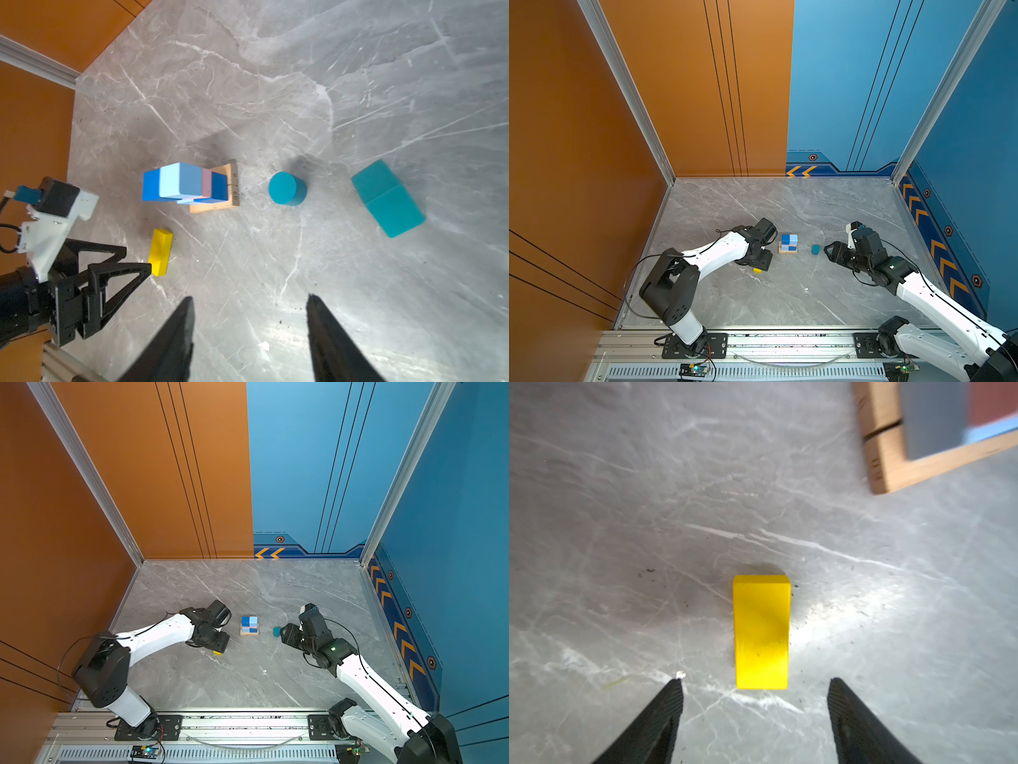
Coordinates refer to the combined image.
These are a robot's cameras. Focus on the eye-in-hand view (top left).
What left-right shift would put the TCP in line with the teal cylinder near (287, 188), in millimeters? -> Around 37 mm right.
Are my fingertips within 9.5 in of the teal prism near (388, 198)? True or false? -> true
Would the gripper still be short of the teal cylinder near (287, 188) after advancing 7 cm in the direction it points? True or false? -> true
